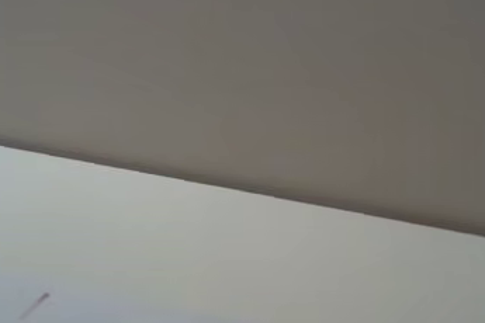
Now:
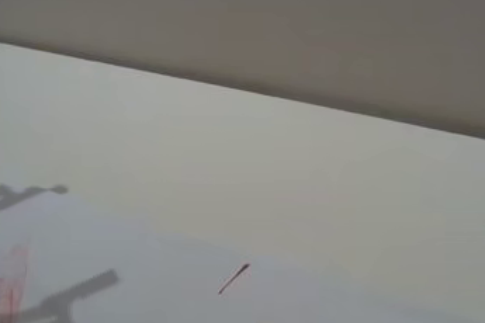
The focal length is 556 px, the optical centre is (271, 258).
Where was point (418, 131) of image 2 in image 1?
[191, 186]
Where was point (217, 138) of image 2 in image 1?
[18, 193]
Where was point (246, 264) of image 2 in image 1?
[46, 293]
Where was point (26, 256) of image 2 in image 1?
out of view
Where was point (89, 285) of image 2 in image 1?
out of view
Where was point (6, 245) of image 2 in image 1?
out of view
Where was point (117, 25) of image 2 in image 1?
out of view
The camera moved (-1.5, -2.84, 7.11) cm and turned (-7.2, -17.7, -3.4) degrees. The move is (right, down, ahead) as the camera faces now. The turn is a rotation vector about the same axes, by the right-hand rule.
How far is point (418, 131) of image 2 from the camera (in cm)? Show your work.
Same point in image 1: (191, 186)
Lens distortion: small
Without the rotation = (191, 186) rotated by (7.2, 17.7, 3.4) degrees = (371, 113)
Parallax in x = 371 - 418 = -47 px
Pixels from centre = 371 - 271 = 100 px
Depth = (focal length · move right - pixels from centre · move ahead) / parallax = (556 · (-1.5) - 100 · 7.11) / (-47) = (-834 - 711) / (-47) = -1545 / (-47) = 32.9 cm
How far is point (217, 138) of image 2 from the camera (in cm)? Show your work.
Same point in image 1: (18, 193)
Lens distortion: small
Without the rotation = (18, 193) rotated by (7.2, 17.7, 3.4) degrees = (208, 120)
Parallax in y = 120 - 138 = -18 px
Pixels from centre = 120 - 258 = -138 px
Depth = (focal length · move down - pixels from centre · move ahead) / parallax = (556 · (-2.84) - (-138) · 7.11) / (-18) = (-1579.04 - (-981.18)) / (-18) = -597.86 / (-18) = 33.2 cm
